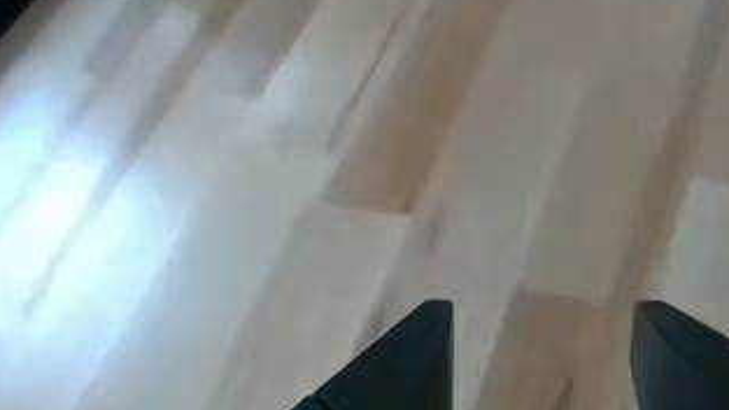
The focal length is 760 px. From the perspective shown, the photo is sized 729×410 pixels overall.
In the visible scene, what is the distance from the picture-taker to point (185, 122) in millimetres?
336

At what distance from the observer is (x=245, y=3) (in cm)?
37.3

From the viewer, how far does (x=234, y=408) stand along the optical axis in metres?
0.242

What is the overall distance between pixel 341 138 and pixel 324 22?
0.241ft

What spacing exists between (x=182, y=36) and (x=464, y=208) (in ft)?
0.618

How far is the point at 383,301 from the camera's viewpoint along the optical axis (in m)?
0.244

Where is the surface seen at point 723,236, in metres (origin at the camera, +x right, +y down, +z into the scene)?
(0.107, 0.009, 0.211)

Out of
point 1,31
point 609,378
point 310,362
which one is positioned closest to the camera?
point 609,378

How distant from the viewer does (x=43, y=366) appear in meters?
0.283

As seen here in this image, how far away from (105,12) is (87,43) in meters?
0.022

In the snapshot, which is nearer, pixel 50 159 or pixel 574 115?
pixel 574 115

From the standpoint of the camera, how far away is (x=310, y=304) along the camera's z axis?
25.5 centimetres

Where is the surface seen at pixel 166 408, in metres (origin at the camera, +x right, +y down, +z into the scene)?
(-0.062, 0.065, 0.252)

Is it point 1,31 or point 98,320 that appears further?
point 1,31

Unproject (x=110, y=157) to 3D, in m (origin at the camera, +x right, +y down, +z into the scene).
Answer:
(-0.105, -0.020, 0.339)

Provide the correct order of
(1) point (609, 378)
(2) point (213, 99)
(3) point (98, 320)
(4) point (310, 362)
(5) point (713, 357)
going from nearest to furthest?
(5) point (713, 357)
(1) point (609, 378)
(4) point (310, 362)
(3) point (98, 320)
(2) point (213, 99)

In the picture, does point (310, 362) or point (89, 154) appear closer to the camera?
point (310, 362)

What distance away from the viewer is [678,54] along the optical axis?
25.7 cm

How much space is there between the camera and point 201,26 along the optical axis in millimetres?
375

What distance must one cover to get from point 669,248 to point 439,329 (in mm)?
147

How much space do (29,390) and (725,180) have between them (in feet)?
0.800

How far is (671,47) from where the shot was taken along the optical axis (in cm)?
26.0
